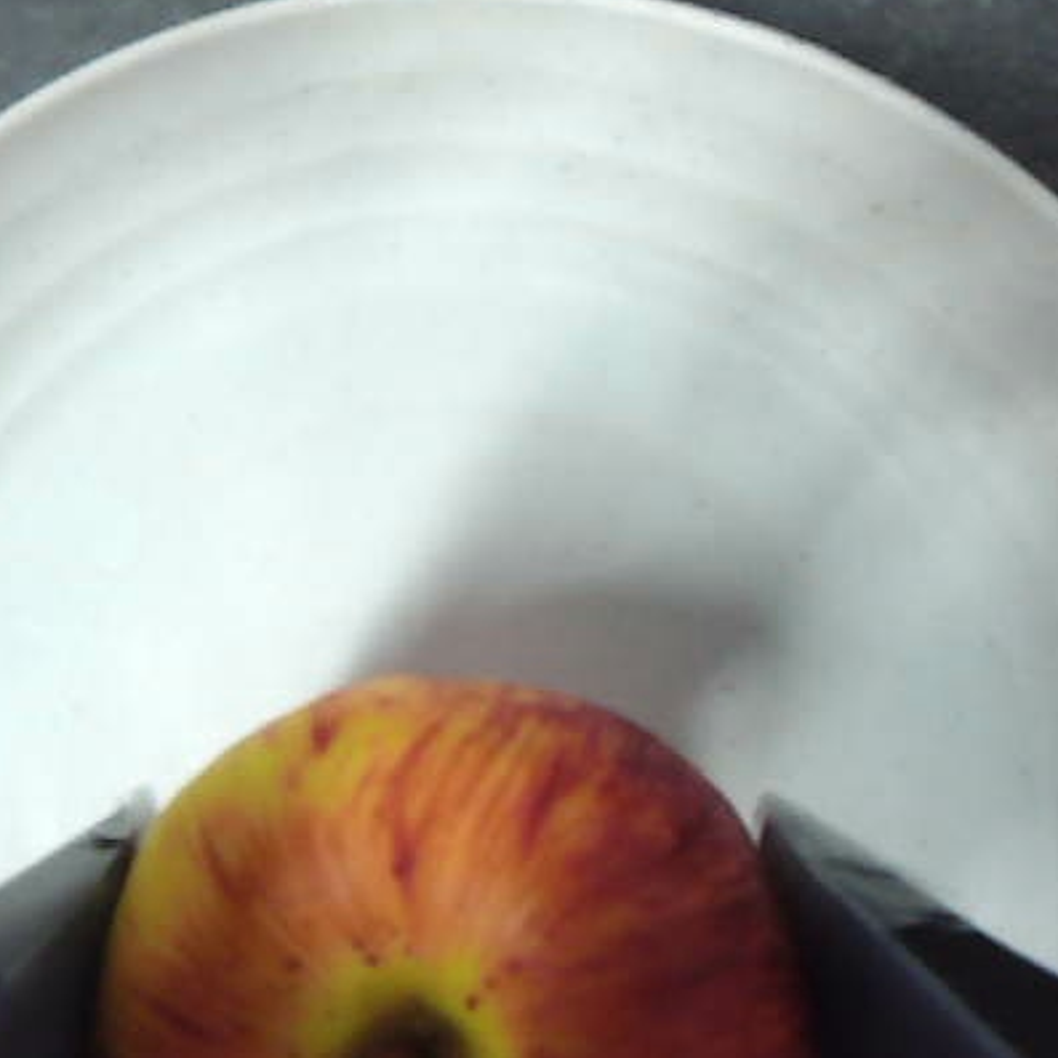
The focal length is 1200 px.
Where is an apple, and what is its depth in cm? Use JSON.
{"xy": [441, 912], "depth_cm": 9.1}
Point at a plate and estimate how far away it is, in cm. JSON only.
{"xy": [563, 337], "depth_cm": 14.6}
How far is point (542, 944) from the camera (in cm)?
9.0
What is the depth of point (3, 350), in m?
0.15
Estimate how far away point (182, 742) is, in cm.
16.2
